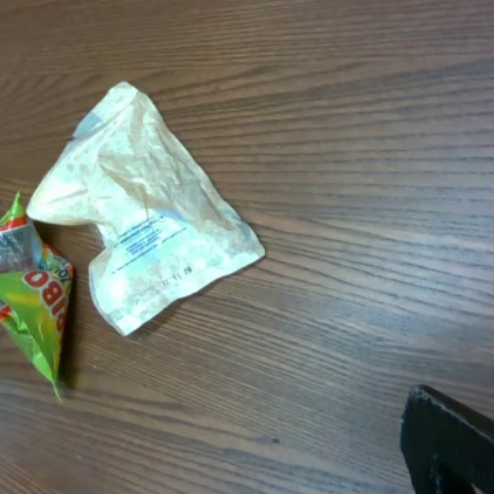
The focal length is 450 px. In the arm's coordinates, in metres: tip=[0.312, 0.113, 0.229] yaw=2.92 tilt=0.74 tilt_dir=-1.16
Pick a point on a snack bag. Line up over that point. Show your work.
Snack bag: at (21, 275)
Spot straight below the gripper: (349, 341)
Offset right in the image ≈ -0.262 m
Offset up in the image ≈ 0.050 m
Image right, in the arm's axes = (cos(yaw), sin(yaw)) = (cos(2.92), sin(2.92)) = (-0.976, 0.220)
Image up, in the arm's axes = (-sin(yaw), cos(yaw)) = (-0.220, -0.976)
Move = offset right · image right + offset up · image up = -0.262 · (-0.976, 0.220) + 0.050 · (-0.220, -0.976) = (0.245, -0.106) m
New position = tip + move = (0.312, 0.113) + (0.245, -0.106) = (0.557, 0.007) m
Distance to move = √(0.245² + (-0.106)²) = 0.267 m
Lined up already (within 0.02 m)? 0.267 ≥ 0.02, so no
